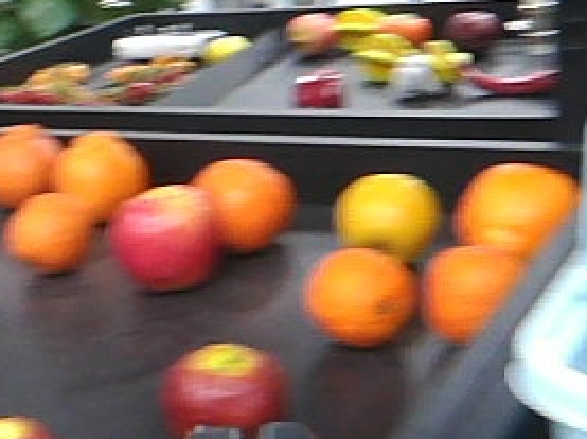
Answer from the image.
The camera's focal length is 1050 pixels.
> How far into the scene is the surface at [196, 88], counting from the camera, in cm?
about 159 cm
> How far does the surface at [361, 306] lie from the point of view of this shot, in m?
about 0.75 m
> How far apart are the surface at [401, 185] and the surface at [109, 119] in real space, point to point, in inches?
about 22 in
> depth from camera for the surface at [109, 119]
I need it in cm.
about 134 cm
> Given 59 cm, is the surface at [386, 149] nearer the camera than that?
no
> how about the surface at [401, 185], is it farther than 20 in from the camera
yes
